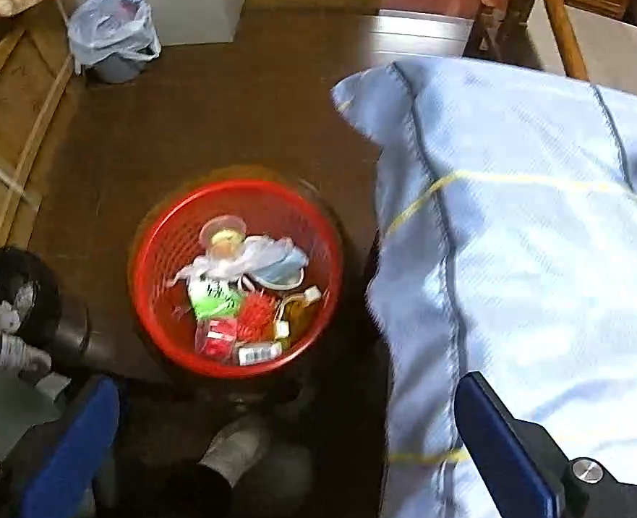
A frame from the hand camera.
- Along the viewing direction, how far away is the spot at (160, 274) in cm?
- It's about 46.4 cm away.
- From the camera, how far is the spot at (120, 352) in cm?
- Close to 95.0 cm.
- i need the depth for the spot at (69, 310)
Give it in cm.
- The depth is 90.8 cm.
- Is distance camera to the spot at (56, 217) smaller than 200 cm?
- Yes.
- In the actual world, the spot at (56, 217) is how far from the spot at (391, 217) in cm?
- I get 110.6 cm.
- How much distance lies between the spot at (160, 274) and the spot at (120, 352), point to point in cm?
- Somewhere around 60.0 cm.
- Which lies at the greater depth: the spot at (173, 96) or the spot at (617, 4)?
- The spot at (173, 96) lies farther out.
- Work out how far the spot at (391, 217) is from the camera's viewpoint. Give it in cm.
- That's 28.5 cm.
